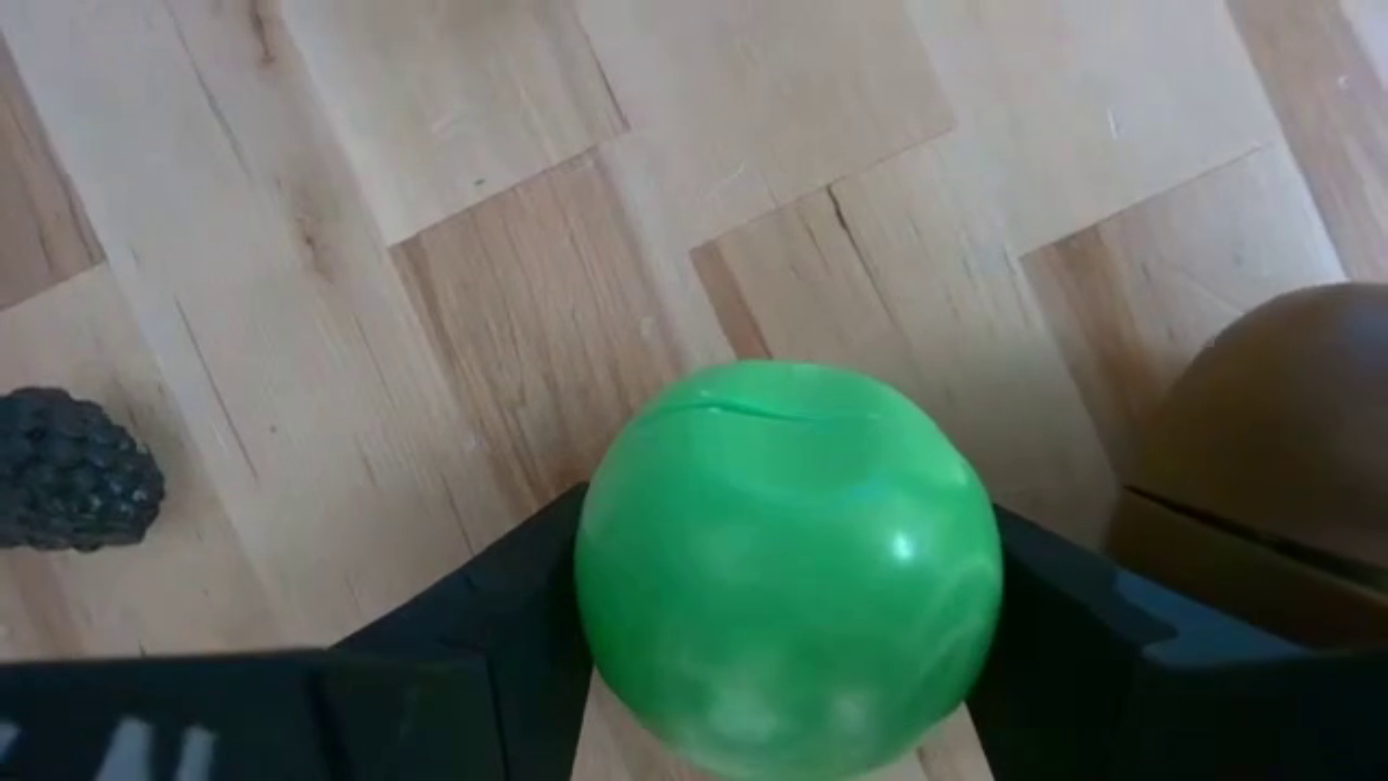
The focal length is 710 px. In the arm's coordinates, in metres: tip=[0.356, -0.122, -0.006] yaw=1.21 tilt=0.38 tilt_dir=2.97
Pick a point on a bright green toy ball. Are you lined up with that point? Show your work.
Bright green toy ball: at (788, 562)
Going straight down, the gripper lands at: (774, 513)
Offset right in the picture ≈ 0.001 m
Offset up in the picture ≈ 0.001 m
Picture right, in the arm's axes = (cos(yaw), sin(yaw)) = (cos(1.21), sin(1.21)) = (0.353, 0.936)
Picture up, in the arm's axes = (-sin(yaw), cos(yaw)) = (-0.936, 0.353)
Move = offset right × picture right + offset up × picture up = 0.001 × (0.353, 0.936) + 0.001 × (-0.936, 0.353) = (-0.001, 0.001) m
New position = tip + move = (0.356, -0.122) + (-0.001, 0.001) = (0.355, -0.121) m
Length of the move = √((-0.001)² + 0.001²) = 0.001 m
Lined up (within 0.02 m)? 0.001 < 0.02, so yes
